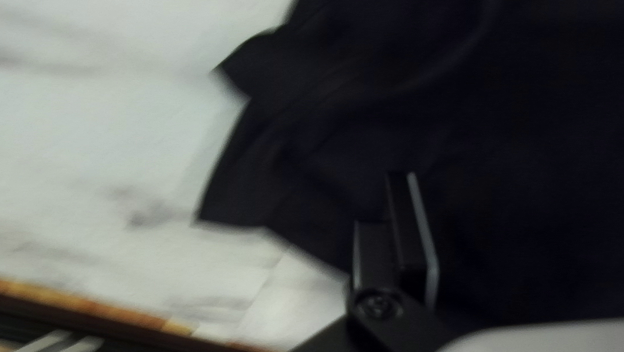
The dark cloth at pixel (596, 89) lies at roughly 10 in from the camera.
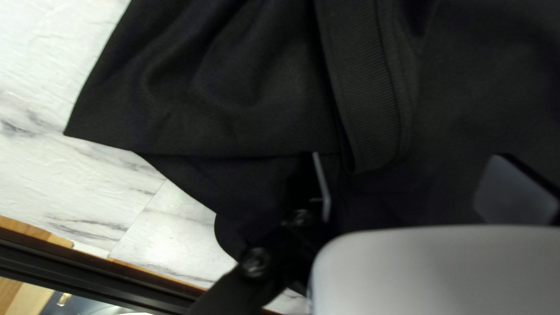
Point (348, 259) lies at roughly 3 in from the camera.
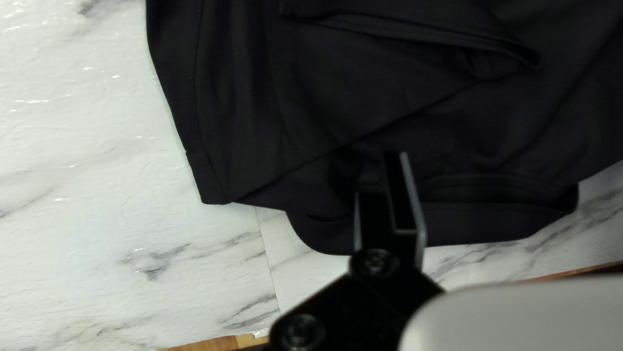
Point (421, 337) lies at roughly 3 in from the camera.
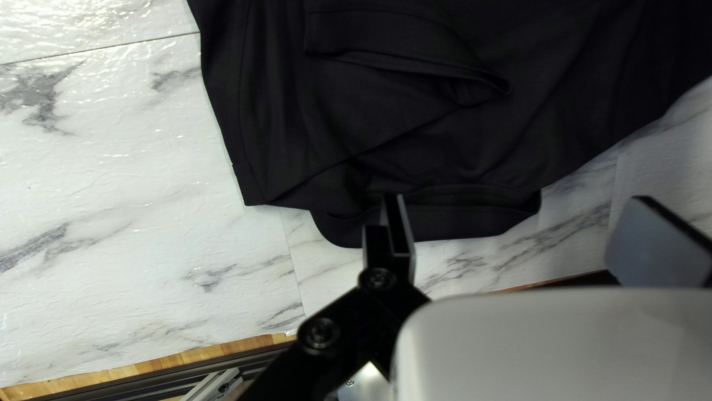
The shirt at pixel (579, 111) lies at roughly 13 in from the camera.
